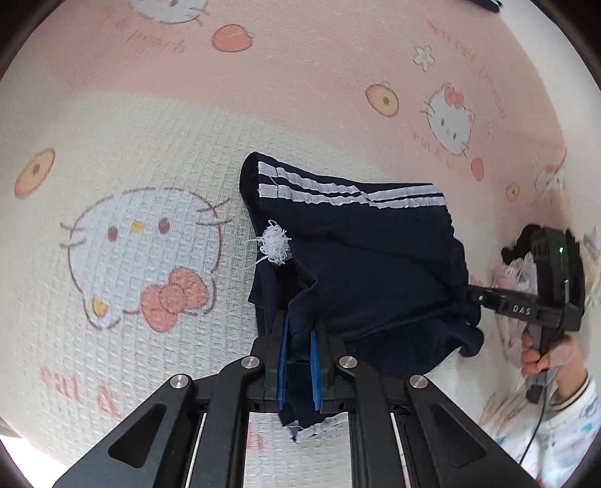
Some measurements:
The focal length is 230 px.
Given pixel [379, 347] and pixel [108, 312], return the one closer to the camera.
pixel [108, 312]
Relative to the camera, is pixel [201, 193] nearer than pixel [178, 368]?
no
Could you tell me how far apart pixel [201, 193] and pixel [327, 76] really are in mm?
around 243 millimeters
